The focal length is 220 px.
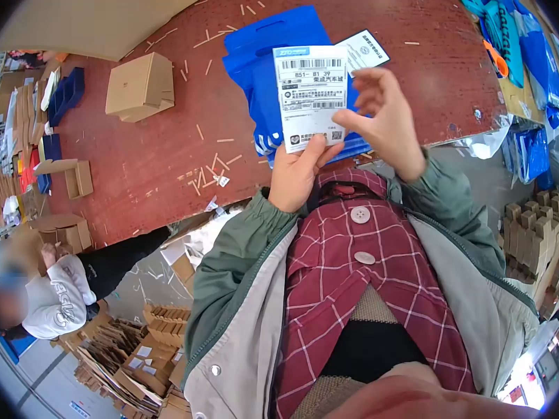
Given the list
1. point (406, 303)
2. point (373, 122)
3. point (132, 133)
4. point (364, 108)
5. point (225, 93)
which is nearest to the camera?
point (406, 303)

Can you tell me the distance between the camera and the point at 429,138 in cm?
44.4

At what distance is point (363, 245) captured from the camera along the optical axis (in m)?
0.233

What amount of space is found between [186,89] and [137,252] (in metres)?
1.208

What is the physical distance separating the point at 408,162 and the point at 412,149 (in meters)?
0.016

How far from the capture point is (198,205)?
0.598m

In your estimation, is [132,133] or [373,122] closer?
[373,122]

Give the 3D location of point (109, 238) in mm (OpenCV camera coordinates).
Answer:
(-803, 139, 770)

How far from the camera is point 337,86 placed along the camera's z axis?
206 mm

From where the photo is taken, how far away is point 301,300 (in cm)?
19.9

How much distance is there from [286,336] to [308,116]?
239mm

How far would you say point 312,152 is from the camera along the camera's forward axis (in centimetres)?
25.7

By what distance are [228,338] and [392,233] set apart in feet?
0.674

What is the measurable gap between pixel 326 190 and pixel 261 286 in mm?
264

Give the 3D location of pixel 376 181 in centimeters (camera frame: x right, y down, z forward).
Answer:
(21.1, -6.1, 43.1)

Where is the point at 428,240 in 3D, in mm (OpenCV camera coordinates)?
(172, 36, 202)

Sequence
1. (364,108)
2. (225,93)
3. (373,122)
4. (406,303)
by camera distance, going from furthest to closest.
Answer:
(225,93)
(364,108)
(373,122)
(406,303)

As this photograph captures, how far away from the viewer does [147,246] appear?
1.330 m

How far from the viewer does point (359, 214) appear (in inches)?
9.83

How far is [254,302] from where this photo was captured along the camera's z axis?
19.1 centimetres

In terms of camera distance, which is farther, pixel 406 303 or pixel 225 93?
pixel 225 93

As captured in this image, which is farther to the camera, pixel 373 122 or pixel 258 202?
pixel 258 202

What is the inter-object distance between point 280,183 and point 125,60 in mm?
859
